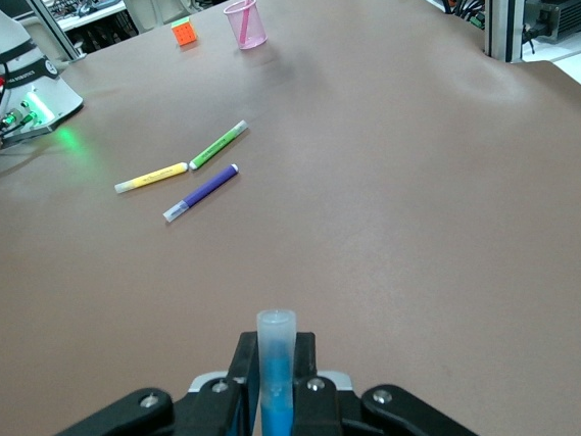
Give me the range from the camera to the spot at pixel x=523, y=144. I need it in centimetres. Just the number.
47.0
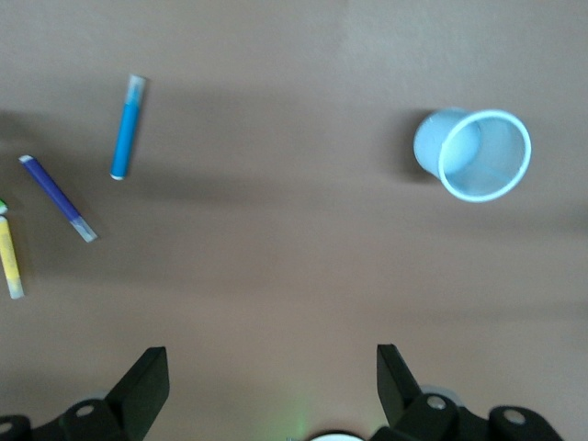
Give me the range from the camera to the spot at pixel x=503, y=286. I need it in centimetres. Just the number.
51.6
